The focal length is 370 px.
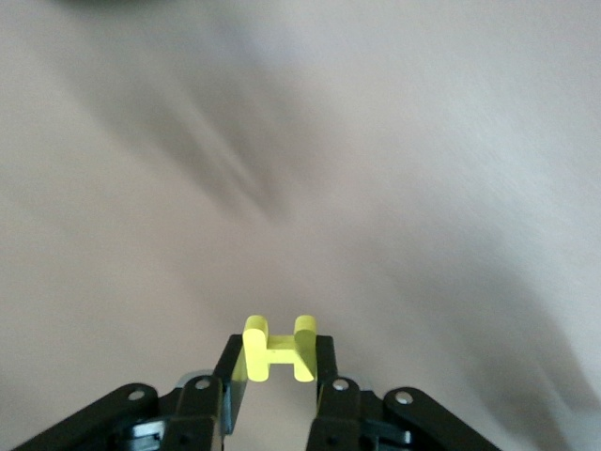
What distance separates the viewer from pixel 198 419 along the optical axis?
0.302 ft

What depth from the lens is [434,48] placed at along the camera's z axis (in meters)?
0.18

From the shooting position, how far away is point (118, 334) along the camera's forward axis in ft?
1.05

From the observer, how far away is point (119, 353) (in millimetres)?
332

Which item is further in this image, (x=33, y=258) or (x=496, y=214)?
(x=33, y=258)

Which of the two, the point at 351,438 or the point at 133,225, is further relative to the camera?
the point at 133,225

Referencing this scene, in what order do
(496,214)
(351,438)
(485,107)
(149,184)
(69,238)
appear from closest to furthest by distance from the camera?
(351,438)
(485,107)
(496,214)
(149,184)
(69,238)

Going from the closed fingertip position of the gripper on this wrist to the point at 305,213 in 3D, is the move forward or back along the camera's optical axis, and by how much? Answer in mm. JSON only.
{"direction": "forward", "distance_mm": 71}

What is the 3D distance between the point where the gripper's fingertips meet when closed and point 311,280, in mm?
101

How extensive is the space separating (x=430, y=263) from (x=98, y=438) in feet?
0.67

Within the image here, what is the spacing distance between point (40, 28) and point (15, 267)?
7.64 inches

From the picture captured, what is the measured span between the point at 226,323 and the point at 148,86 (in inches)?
7.17

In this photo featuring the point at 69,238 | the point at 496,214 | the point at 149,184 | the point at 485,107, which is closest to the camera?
the point at 485,107

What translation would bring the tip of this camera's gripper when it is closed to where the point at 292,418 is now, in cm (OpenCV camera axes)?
(0.0, 11.8, 18.0)

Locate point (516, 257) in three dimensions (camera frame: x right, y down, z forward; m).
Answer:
(0.135, 0.018, 0.230)

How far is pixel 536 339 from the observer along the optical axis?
25.9cm

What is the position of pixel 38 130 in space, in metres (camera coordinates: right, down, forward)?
(-0.171, -0.064, 0.233)

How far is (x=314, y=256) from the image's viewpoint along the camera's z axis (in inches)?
9.86

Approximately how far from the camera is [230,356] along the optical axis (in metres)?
0.14

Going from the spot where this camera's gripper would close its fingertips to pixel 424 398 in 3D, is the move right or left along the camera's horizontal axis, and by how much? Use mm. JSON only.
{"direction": "right", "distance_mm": 47}

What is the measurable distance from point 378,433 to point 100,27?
0.767ft

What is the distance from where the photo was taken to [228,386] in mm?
124

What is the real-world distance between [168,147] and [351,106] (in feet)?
0.38

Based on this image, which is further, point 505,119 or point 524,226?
point 524,226

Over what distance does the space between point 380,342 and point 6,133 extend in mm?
300

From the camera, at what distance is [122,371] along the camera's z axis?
0.34m

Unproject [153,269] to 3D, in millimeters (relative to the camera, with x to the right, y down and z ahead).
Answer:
(-114, 30, 276)
